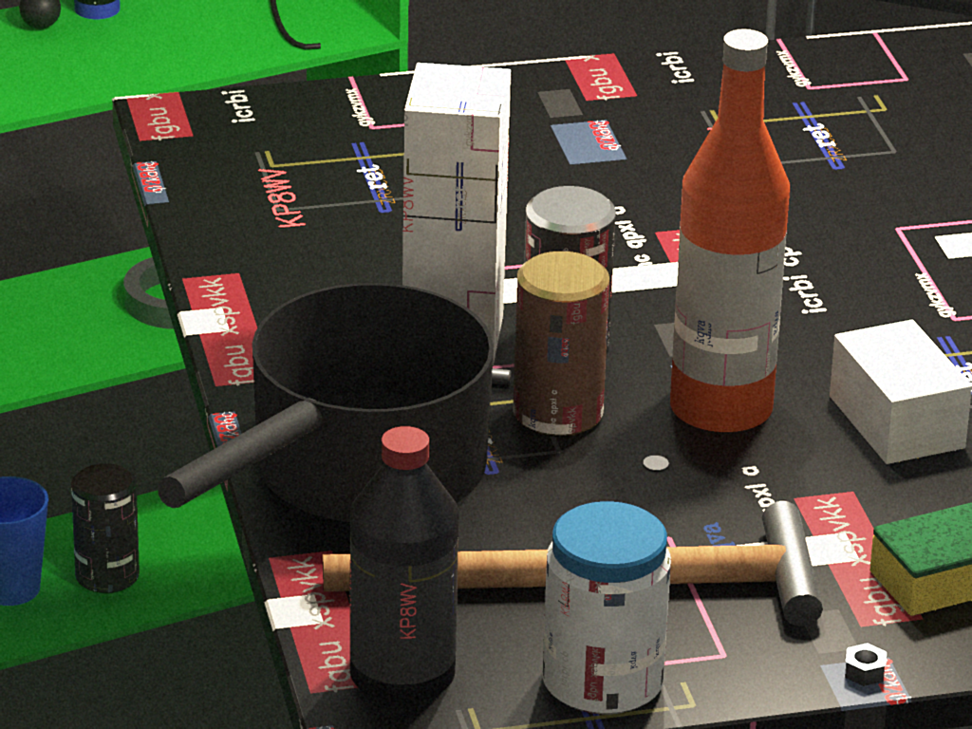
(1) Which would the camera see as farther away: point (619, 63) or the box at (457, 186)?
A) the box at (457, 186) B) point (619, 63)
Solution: B
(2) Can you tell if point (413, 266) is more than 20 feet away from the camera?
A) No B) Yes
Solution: A
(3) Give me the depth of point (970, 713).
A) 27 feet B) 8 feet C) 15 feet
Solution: B
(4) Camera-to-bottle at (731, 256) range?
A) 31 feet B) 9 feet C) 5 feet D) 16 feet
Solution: B
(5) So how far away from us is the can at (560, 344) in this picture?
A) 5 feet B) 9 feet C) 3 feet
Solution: B
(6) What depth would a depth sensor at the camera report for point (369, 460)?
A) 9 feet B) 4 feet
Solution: A
